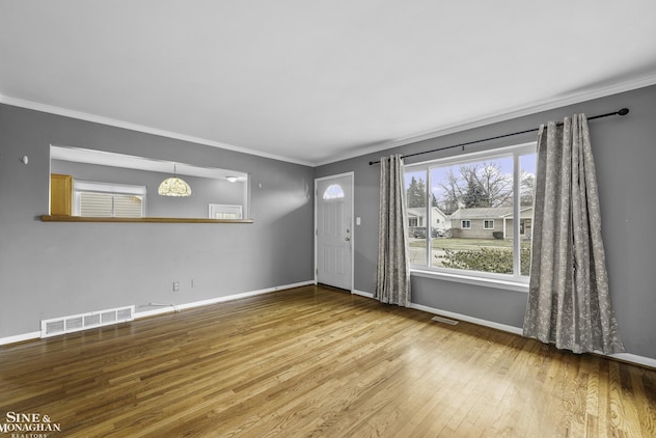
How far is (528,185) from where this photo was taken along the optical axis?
3162 mm

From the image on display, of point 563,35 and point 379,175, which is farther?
point 379,175

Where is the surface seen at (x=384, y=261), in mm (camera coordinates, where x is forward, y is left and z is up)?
(4317, -884, -657)

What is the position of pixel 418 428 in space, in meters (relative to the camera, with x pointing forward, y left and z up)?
(1.69, -0.55, -1.27)

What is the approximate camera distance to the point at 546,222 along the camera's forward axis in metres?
2.82

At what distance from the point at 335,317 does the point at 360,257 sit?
1397mm

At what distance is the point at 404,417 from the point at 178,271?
3.45 metres

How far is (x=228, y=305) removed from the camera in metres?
4.17

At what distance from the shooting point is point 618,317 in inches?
99.1

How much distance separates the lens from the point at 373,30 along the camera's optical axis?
6.03ft

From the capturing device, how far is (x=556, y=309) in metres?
2.78

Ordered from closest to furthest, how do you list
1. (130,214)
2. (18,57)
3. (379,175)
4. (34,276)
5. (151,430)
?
(151,430)
(18,57)
(34,276)
(379,175)
(130,214)

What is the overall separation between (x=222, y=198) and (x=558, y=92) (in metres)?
6.54

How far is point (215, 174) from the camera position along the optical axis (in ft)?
19.8

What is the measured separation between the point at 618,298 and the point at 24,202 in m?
5.93

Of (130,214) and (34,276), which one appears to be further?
(130,214)

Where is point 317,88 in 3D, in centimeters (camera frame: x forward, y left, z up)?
(263, 10, 124)

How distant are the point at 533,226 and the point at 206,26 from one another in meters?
3.48

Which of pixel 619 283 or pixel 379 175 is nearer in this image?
pixel 619 283

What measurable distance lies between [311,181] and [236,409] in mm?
4353

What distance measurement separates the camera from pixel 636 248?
96.6 inches

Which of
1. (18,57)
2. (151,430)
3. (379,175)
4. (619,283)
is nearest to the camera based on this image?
(151,430)

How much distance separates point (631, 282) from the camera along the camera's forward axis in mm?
2466
